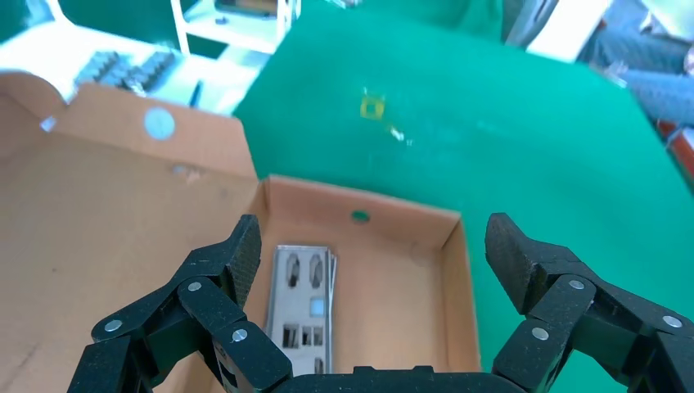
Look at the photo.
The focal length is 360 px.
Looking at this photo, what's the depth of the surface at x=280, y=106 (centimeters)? 43.9 centimeters
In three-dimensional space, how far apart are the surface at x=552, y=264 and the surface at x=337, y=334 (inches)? 7.8 inches
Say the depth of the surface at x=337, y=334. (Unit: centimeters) 27.9 centimeters
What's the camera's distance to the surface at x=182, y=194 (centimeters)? 28.6 centimeters
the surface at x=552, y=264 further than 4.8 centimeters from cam yes
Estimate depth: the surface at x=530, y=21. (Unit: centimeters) 156.2 centimeters
